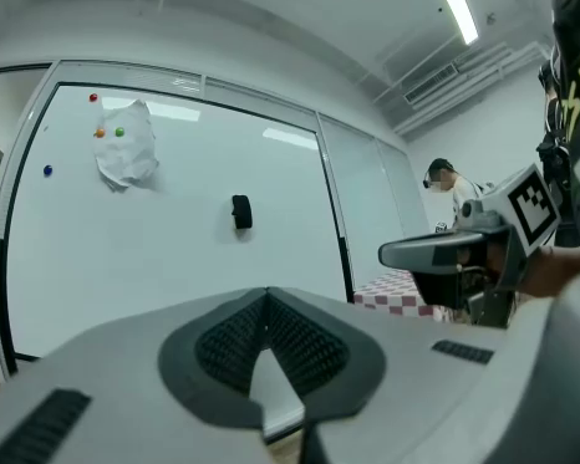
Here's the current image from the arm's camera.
How far away does point (133, 64) sit from the point where this was shot? Round it.
about 27 inches

I need to know which of point (352, 69) and point (186, 47) is farther from the camera.
point (352, 69)

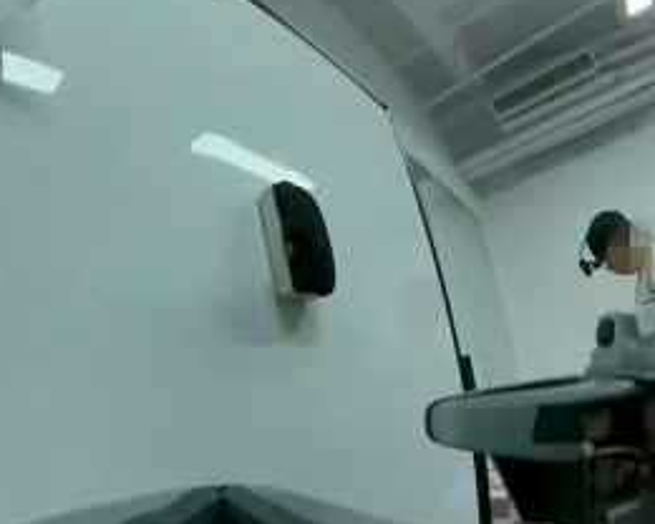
How far away does point (233, 497) sit from the point where this was shot? Round it.
about 3 inches

I need to know which of point (427, 489) and point (525, 132) is farther from the camera.
point (525, 132)

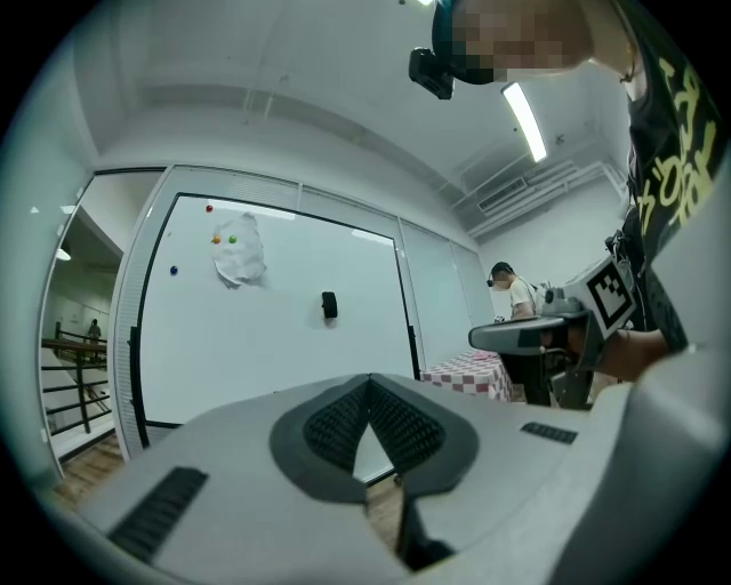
How far away does point (363, 170) sit from the point where this was shot? Round it.
about 79 inches

I need to know which of point (262, 251) and point (456, 168) is farther from the camera.
point (456, 168)

